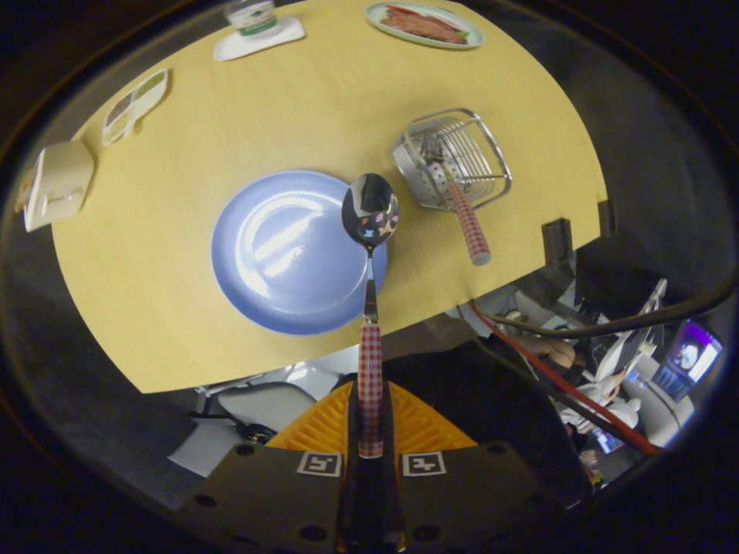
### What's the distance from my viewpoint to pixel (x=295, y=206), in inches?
10.8in

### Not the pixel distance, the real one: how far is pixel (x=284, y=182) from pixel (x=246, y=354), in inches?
11.3in

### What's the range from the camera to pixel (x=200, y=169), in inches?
9.7in

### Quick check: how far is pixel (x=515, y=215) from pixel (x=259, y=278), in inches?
14.3in

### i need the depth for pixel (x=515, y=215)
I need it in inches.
12.2in

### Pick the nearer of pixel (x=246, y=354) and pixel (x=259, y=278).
pixel (x=259, y=278)

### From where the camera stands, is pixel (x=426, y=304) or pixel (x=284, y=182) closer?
pixel (x=284, y=182)

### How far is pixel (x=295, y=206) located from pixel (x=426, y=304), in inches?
8.9in

